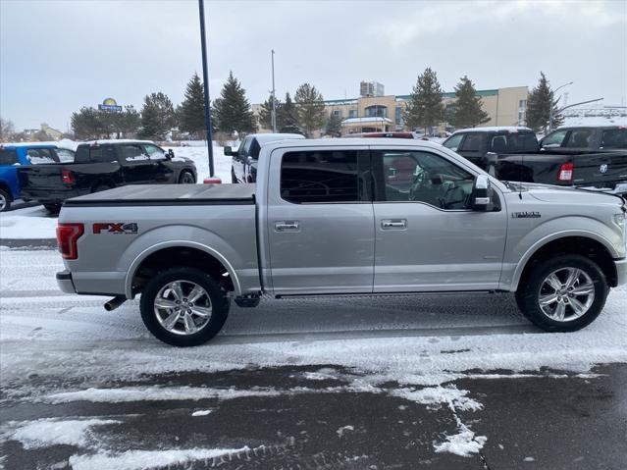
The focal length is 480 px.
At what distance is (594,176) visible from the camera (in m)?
9.12

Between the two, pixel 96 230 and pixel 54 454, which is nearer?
pixel 54 454

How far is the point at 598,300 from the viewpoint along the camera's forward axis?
4.58 meters

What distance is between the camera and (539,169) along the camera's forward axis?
891 cm

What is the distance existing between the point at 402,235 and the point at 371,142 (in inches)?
36.4

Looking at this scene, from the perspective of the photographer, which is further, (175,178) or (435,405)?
(175,178)

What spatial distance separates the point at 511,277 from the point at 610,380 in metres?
1.18

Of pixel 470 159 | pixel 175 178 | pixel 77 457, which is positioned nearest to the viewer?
pixel 77 457

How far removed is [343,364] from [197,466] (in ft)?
5.23

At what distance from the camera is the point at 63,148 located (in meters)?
14.9

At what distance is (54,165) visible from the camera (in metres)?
11.6

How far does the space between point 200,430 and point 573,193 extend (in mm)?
4023

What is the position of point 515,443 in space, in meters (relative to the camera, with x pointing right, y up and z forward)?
(1.29, -1.33, 3.07)

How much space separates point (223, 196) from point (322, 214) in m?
0.98

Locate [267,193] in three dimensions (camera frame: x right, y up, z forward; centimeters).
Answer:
(-42, 38, 441)

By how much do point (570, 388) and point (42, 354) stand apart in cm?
458

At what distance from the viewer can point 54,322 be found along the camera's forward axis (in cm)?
525

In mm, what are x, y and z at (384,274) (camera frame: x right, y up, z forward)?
(666, -370, 4526)

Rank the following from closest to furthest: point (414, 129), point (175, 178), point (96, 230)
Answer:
point (96, 230)
point (175, 178)
point (414, 129)

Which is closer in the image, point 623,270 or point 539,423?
point 539,423

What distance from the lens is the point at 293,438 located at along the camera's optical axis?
3.18 metres

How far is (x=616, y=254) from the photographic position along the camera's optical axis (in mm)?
4591

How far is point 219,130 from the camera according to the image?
55210 millimetres
